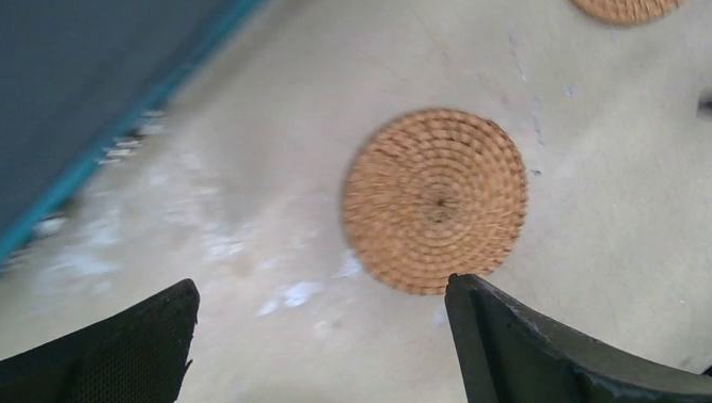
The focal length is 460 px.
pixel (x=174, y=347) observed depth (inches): 4.9
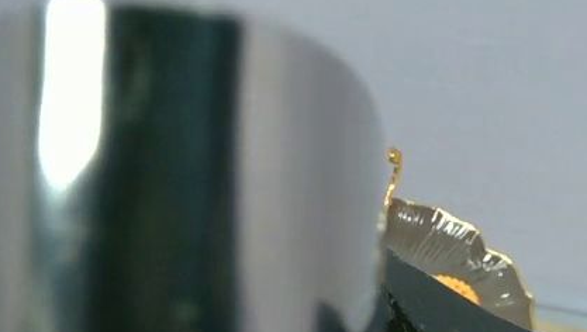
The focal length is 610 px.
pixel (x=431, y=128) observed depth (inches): 22.8
